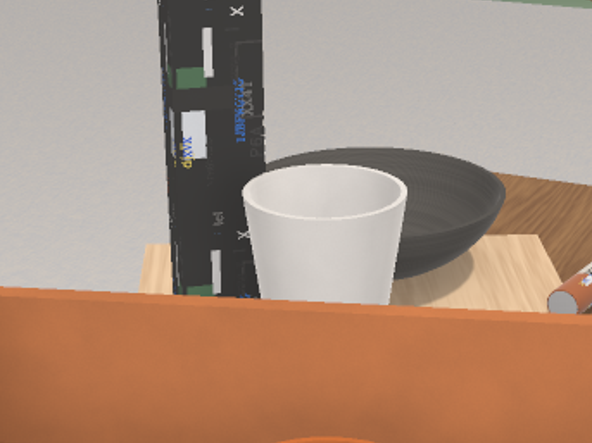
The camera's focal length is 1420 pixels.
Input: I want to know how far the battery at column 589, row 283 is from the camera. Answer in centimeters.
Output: Approximately 74.6 centimetres.
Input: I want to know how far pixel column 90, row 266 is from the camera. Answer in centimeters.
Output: Approximately 296.4 centimetres.
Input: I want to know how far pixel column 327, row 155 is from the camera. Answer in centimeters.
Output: Approximately 87.4 centimetres.
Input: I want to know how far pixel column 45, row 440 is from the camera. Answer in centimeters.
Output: Approximately 62.3 centimetres.
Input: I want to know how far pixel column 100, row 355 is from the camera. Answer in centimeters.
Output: Approximately 60.4 centimetres.
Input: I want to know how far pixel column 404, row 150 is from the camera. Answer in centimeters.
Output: Approximately 87.3 centimetres.
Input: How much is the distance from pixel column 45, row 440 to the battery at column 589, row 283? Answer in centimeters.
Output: Best guess: 30.0 centimetres.
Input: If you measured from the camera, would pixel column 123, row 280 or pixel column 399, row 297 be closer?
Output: pixel column 399, row 297
